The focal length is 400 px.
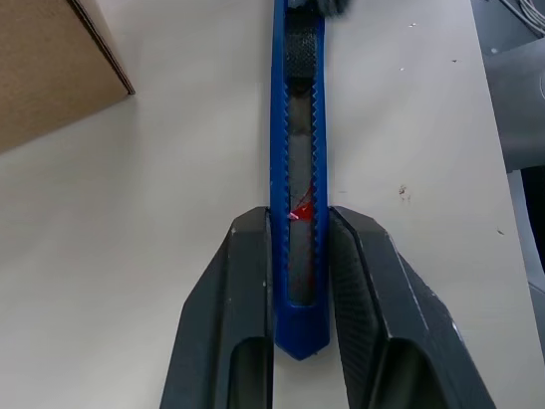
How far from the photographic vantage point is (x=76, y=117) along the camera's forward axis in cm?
11.2

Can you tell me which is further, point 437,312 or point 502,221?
point 502,221

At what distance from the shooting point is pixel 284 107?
0.350ft

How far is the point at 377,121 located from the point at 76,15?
0.079 metres

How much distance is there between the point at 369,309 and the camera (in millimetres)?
64

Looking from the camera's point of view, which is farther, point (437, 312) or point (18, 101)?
point (18, 101)

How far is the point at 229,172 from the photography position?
0.107 metres

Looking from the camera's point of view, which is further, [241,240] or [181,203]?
[181,203]

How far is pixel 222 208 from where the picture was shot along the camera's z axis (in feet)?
0.344

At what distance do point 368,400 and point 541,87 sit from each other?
0.834 ft

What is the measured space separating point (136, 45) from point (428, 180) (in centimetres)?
9.7

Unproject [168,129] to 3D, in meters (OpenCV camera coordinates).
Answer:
(-0.030, -0.021, 0.111)

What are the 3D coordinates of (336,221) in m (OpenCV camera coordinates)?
(0.014, 0.004, 0.090)

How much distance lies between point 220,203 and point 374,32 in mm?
72

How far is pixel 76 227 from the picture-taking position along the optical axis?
10.5cm

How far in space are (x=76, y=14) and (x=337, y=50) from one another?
7.4cm

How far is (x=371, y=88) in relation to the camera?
0.115 m

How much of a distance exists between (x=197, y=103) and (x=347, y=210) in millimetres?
53

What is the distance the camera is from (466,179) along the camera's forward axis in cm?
10.7

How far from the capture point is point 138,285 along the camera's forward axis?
10.1cm

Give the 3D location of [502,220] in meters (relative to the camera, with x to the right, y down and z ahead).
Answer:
(0.061, 0.004, 0.104)
